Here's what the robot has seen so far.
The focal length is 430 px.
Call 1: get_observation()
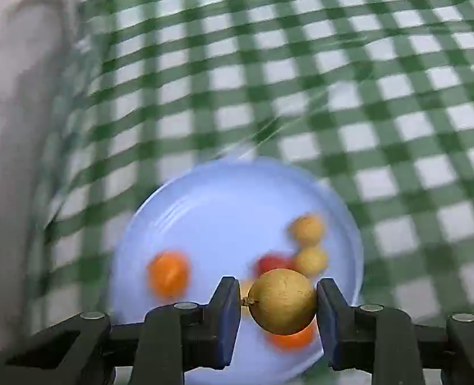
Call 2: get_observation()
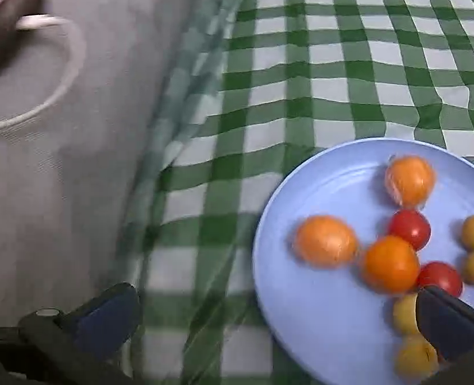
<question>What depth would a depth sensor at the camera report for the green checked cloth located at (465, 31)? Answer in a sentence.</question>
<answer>The photo places the green checked cloth located at (465, 31) at a depth of 407 mm.</answer>
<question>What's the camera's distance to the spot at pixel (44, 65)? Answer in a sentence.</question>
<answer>The estimated depth of the spot at pixel (44, 65) from the camera is 223 mm.</answer>
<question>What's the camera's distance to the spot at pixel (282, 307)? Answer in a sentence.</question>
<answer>The z-distance from the camera to the spot at pixel (282, 307) is 258 mm.</answer>
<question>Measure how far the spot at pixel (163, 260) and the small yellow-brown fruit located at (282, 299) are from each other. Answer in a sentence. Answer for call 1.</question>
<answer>The small yellow-brown fruit located at (282, 299) lies at a distance from the spot at pixel (163, 260) of about 206 mm.</answer>
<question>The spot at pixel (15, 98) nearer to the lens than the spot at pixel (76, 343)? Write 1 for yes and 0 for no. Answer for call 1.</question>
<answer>0</answer>
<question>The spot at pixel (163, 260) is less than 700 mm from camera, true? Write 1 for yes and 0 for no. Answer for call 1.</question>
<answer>1</answer>
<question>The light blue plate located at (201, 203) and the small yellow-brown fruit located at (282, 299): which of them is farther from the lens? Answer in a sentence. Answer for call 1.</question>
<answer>Depth comparison of the light blue plate located at (201, 203) and the small yellow-brown fruit located at (282, 299): the farther is the light blue plate.</answer>
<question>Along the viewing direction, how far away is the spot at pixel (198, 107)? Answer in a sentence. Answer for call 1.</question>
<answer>The camera sees the spot at pixel (198, 107) at a depth of 442 mm.</answer>
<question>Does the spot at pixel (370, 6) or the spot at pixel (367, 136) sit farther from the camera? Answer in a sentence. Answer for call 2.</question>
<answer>Comparing the spot at pixel (370, 6) with the spot at pixel (367, 136), the object at greater depth is the spot at pixel (370, 6).</answer>
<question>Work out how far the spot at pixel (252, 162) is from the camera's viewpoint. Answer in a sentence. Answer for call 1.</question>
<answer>The z-distance from the camera to the spot at pixel (252, 162) is 376 mm.</answer>
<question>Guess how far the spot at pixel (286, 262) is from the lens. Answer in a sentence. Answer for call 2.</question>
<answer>The spot at pixel (286, 262) has a depth from the camera of 278 mm.</answer>
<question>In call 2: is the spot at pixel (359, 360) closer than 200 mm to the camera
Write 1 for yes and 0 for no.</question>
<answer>0</answer>
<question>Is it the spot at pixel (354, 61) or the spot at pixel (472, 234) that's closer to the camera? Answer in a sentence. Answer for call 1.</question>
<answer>For the spot at pixel (354, 61) versus the spot at pixel (472, 234), closer to the camera is the spot at pixel (472, 234).</answer>
